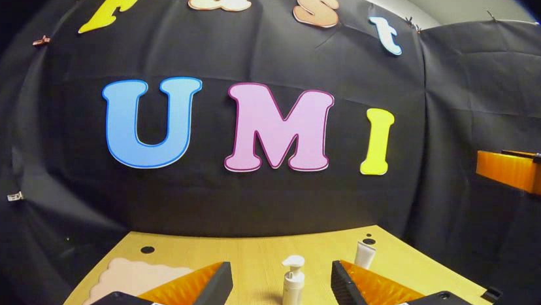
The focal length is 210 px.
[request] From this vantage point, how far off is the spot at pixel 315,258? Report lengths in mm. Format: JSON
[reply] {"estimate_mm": 612}
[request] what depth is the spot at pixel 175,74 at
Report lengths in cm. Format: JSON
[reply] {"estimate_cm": 59.2}
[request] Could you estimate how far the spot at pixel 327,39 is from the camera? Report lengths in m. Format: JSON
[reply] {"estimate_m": 0.682}
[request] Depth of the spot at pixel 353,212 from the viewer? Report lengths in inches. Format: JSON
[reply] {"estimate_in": 31.2}
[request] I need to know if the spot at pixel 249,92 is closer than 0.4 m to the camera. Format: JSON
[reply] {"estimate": false}
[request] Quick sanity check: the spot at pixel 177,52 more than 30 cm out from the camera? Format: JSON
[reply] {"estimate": true}
